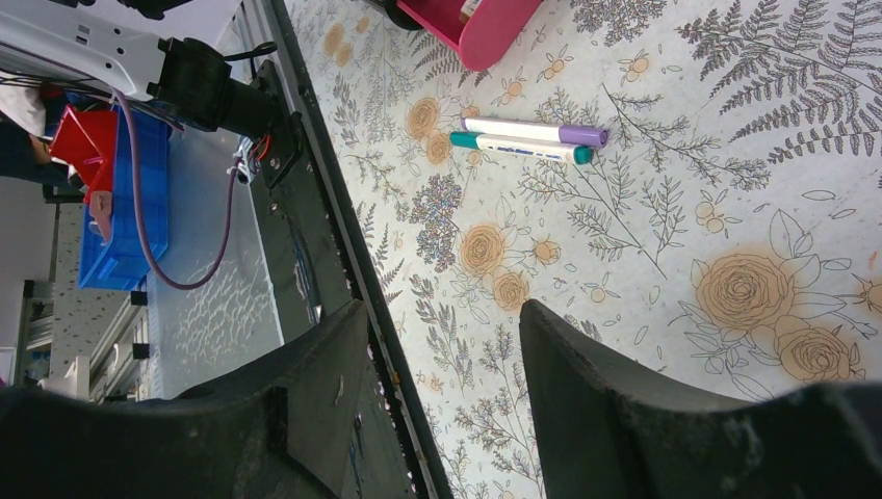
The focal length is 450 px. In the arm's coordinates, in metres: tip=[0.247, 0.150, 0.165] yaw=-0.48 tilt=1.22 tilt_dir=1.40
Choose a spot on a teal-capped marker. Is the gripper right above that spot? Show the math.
Teal-capped marker: at (568, 153)
Spot straight below the gripper: (619, 332)
Offset right in the picture ~ -0.019 m
Offset up in the picture ~ 0.119 m
Picture right, in the arm's axes = (cos(yaw), sin(yaw)) = (cos(-0.48), sin(-0.48)) = (0.887, -0.462)
Picture up, in the arm's axes = (-sin(yaw), cos(yaw)) = (0.462, 0.887)
Move = offset right * picture right + offset up * picture up = -0.019 * (0.887, -0.462) + 0.119 * (0.462, 0.887) = (0.038, 0.114) m
New position = tip + move = (0.247, 0.150) + (0.038, 0.114) = (0.285, 0.264) m
Length of the move = sqrt(0.038**2 + 0.114**2) = 0.120 m
Lined up (within 0.02 m)? 0.120 >= 0.02, so no
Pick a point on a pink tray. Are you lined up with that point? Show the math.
Pink tray: at (478, 38)
Spot straight below the gripper: (619, 332)
Offset right in the picture ~ -0.069 m
Offset up in the picture ~ 0.220 m
Picture right, in the arm's axes = (cos(yaw), sin(yaw)) = (cos(-0.48), sin(-0.48)) = (0.887, -0.462)
Picture up, in the arm's axes = (-sin(yaw), cos(yaw)) = (0.462, 0.887)
Move = offset right * picture right + offset up * picture up = -0.069 * (0.887, -0.462) + 0.220 * (0.462, 0.887) = (0.040, 0.227) m
New position = tip + move = (0.247, 0.150) + (0.040, 0.227) = (0.287, 0.377) m
Length of the move = sqrt(0.040**2 + 0.227**2) = 0.230 m
Lined up (within 0.02 m)? 0.230 >= 0.02, so no
